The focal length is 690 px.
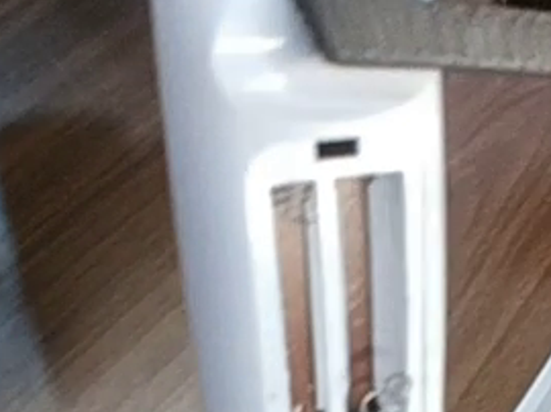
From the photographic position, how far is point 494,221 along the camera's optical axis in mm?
299

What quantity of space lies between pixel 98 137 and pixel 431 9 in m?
0.148

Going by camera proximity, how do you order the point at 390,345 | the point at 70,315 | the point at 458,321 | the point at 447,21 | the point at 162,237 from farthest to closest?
the point at 458,321
the point at 162,237
the point at 70,315
the point at 390,345
the point at 447,21

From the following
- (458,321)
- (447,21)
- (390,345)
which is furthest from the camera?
(458,321)

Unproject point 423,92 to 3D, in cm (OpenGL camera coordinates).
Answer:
(2.2, 1.8, -10.2)

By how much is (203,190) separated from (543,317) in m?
0.252

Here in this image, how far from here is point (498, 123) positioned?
31.4 cm

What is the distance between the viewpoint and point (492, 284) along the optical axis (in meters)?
0.291

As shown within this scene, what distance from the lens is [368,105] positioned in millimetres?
99

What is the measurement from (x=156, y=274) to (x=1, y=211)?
0.174 ft

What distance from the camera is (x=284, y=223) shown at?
104mm

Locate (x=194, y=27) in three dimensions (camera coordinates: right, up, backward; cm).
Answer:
(-1.1, 2.5, -9.4)

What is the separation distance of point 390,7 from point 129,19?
0.160m

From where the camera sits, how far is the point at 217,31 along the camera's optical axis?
3.66 inches

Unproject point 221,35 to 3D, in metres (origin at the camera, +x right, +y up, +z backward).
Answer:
(-0.007, 0.024, -0.093)

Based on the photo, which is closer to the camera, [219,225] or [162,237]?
[219,225]

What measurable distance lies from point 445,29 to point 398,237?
3.4 centimetres

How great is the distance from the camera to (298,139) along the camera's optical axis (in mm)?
98

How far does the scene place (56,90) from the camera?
0.212 metres

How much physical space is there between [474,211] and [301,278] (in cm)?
20.4

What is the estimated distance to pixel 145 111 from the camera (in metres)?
0.226

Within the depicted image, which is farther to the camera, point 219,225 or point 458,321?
point 458,321

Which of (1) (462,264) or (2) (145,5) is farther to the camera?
(1) (462,264)
